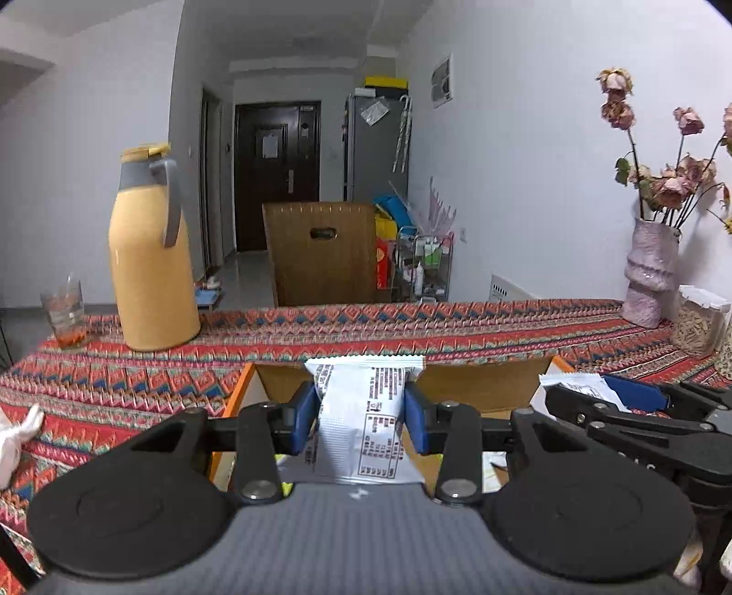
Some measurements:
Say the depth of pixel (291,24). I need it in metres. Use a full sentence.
Pixel (291,24) lies at roughly 2.557 m from the camera.
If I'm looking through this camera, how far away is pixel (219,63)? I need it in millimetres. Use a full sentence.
The depth of pixel (219,63) is 2926 mm.
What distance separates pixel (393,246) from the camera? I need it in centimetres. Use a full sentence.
Pixel (393,246) is at a depth of 233.7 cm.
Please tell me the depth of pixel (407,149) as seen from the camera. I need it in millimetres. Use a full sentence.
Relative to the camera, pixel (407,149) sits at a depth of 2806 mm.
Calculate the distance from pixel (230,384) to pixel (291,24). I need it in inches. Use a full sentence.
A string stretched from pixel (230,384) to pixel (291,24) would measure 146.4 in.
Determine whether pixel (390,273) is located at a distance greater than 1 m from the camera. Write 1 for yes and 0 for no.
1
